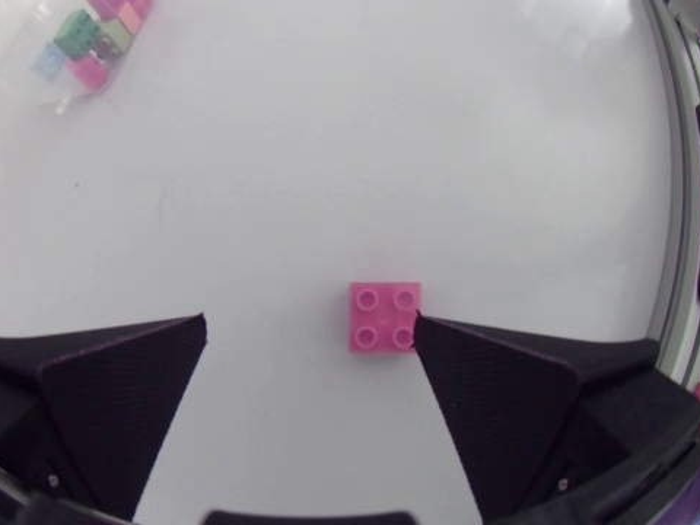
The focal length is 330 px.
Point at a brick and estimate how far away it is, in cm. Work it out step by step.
Pixel: (384, 317)
Endpoints: (383, 283), (383, 352)
Size in the image = 352 - 283 = 69 px
Actual size ~ 3.0 cm
Depth = focal length * actual size / size in the image = 330 * 3.0 / 69 = 14.3 cm
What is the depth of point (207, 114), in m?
0.20
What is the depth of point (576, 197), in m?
0.14
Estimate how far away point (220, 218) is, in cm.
17.9
